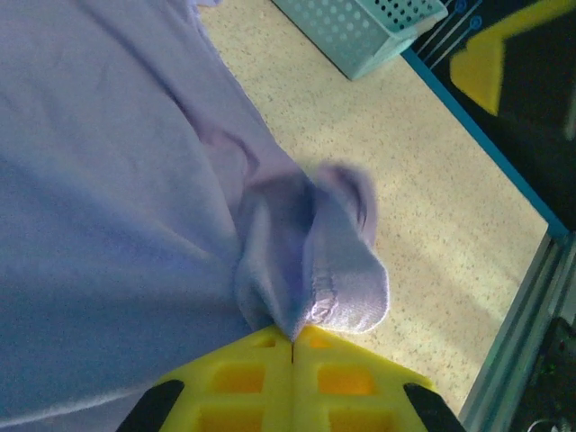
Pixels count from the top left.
More than 13 cm between the camera and the spot at pixel <83, 259>? Format: JSON
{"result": true}

Which one is closer up, the spot at pixel <382, 136> or the spot at pixel <53, 18>? Format: JSON
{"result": "spot at pixel <53, 18>"}

I want to know how far the spot at pixel <397, 143> is from the spot at pixel <83, 259>. Use centimeters. Format: JSON
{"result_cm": 38.0}

Please compute the straight-line distance between the spot at pixel <290, 70> and the spot at pixel <283, 71>. Use centimeters. Format: JSON
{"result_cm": 1.2}

Estimate the distance between the camera and the spot at pixel <283, 71>. Use centimeters. Format: JSON
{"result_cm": 42.0}

how far away is the spot at pixel <290, 70> from the camera in this shot
Use centimeters. Format: JSON
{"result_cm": 42.7}

What's the range from the camera to the spot at pixel <422, 216>? Use centimeters. Format: JSON
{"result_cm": 41.1}

how far the spot at pixel <53, 18> from the spot at pixel <382, 136>
Use centimeters. Format: JSON
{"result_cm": 36.5}

